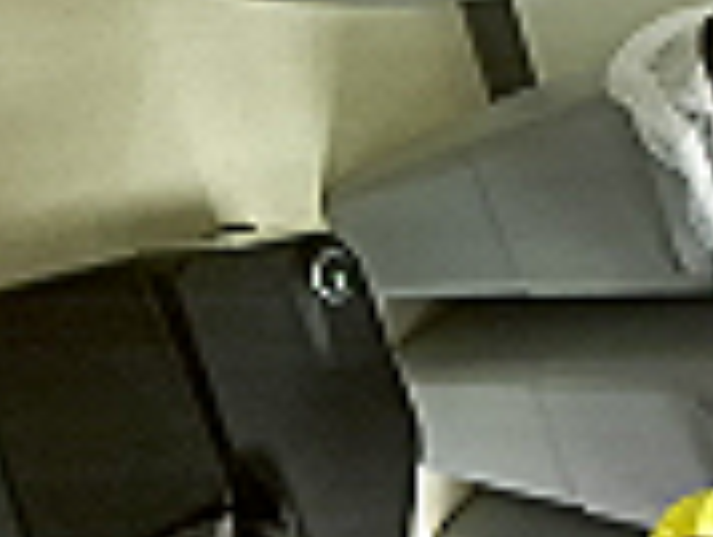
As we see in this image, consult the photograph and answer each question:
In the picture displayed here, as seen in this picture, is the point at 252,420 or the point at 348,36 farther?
the point at 348,36

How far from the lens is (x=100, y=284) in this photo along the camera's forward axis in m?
0.689

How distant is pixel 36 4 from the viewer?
0.915 meters

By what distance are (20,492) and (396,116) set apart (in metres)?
0.927

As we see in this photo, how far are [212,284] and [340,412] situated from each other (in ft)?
0.621

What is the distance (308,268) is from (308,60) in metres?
0.544

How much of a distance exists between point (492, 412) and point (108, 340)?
0.560 meters

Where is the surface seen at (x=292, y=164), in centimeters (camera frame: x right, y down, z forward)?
(-10.2, -16.6, 114.9)

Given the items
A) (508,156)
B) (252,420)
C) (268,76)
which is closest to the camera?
(252,420)

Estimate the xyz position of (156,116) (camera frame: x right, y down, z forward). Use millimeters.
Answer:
(-282, -215, 1007)

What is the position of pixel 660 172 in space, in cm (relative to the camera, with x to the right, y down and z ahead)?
(28.1, -9.0, 67.8)

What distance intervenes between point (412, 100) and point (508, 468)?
67.5 centimetres

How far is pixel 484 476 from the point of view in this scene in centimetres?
111.1

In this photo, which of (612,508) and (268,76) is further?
(268,76)

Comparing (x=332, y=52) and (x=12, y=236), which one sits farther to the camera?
(x=332, y=52)

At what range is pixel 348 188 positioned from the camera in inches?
44.81

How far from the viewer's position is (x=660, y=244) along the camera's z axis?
75.5 cm

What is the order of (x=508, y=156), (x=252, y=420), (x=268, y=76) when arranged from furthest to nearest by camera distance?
(x=268, y=76), (x=508, y=156), (x=252, y=420)

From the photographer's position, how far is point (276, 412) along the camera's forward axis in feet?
2.345

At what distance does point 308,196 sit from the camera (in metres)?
1.162

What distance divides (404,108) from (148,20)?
50.0cm

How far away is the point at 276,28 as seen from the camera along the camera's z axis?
1158 millimetres

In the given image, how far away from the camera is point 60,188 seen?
0.911 metres
